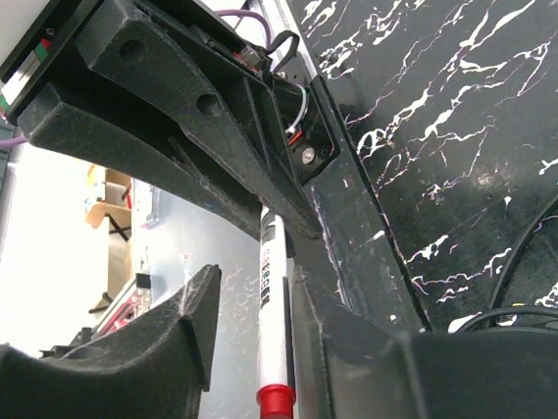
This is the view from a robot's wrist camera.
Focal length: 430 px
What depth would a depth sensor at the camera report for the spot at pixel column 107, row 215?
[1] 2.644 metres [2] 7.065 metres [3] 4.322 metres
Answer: 1
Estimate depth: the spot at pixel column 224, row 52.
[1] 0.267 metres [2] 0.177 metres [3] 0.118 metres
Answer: 2
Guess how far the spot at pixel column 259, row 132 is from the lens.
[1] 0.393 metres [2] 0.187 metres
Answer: 2
